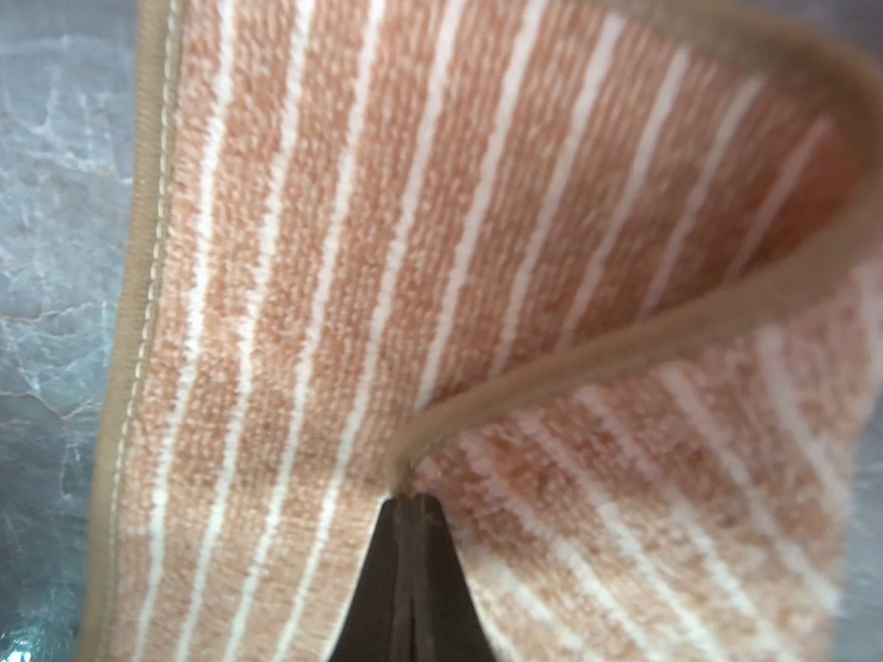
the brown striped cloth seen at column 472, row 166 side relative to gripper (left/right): Right.
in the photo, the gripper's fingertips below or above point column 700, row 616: Above.
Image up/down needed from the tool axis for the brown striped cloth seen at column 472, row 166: Up.
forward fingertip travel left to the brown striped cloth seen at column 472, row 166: 0.022 m.
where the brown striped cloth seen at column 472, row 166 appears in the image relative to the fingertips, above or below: Above.
